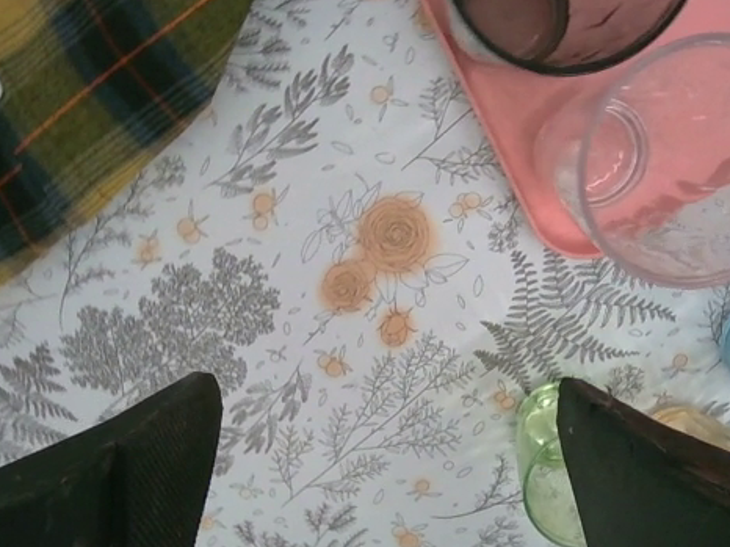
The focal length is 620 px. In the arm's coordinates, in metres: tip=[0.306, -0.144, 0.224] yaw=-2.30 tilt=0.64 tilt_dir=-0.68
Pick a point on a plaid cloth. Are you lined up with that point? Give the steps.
Plaid cloth: at (102, 33)
Going straight down, the gripper lands at: (403, 256)
Error right in the image ≈ -0.144 m
Error up in the image ≈ 0.115 m
Image right, in the arm's axes = (cos(yaw), sin(yaw)) = (cos(-2.30), sin(-2.30)) = (-0.666, -0.746)
Image up, in the arm's axes = (-sin(yaw), cos(yaw)) = (0.746, -0.666)
Move = error right × image right + error up × image up = -0.144 × (-0.666, -0.746) + 0.115 × (0.746, -0.666) = (0.182, 0.031) m
Goal = tip + move = (0.306, -0.144) + (0.182, 0.031) = (0.488, -0.113) m
Distance to move = √(0.182² + 0.031²) = 0.185 m
Lined up (within 0.02 m)? 0.185 ≥ 0.02, so no
